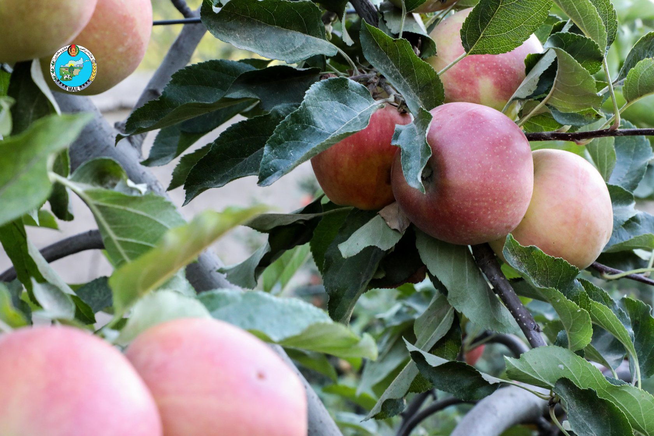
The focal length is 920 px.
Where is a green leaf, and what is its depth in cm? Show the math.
Position in the image: (288, 322)
Opposite edges: (200, 296), (375, 351)
Apparent size = √((375 - 200)² + (351 - 296)²) = 183 px
Real size ≈ 7.2 cm
Depth = focal length × real size / apparent size = 920 × 7.2 / 183 = 36.2 cm
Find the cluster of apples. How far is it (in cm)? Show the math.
Position in the image: (476, 164)
Opposite edges: (369, 125), (612, 217)
Apparent size = √((612 - 369)² + (217 - 125)²) = 260 px
Real size ≈ 14.9 cm
Depth = focal length × real size / apparent size = 920 × 14.9 / 260 = 52.7 cm
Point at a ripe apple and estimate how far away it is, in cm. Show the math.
Position in the image: (470, 176)
Opposite edges: (441, 238), (498, 111)
Apparent size = √((498 - 441)² + (238 - 111)²) = 139 px
Real size ≈ 7.5 cm
Depth = focal length × real size / apparent size = 920 × 7.5 / 139 = 49.6 cm
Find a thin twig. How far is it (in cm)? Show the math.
Position in the image: (507, 293)
Opposite edges: (476, 245), (541, 346)
Apparent size = √((541 - 476)² + (346 - 245)²) = 120 px
Real size ≈ 6.8 cm
Depth = focal length × real size / apparent size = 920 × 6.8 / 120 = 52.1 cm
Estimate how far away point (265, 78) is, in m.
0.54
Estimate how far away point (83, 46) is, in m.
0.47
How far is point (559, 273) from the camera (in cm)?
49.2
